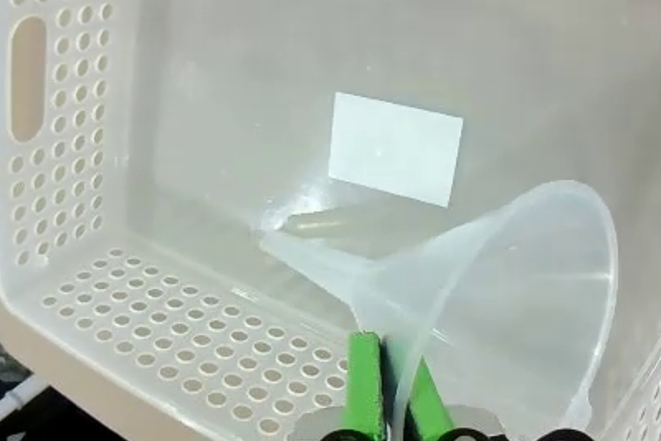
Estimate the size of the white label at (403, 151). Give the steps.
Real size ≈ 5.0 cm
Edges: (331, 136), (456, 163)
Apparent size = √((456 − 331)² + (163 − 136)²) = 128 px
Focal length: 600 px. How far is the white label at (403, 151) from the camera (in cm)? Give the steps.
Distance = focal length × real size / apparent size = 600 × 5.0 / 128 = 23.4 cm
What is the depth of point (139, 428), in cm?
37.1
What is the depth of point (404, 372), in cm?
13.0
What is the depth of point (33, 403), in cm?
150.9
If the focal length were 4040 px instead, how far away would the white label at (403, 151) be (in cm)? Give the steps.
Distance = focal length × real size / apparent size = 4040 × 5.0 / 128 = 157.8 cm
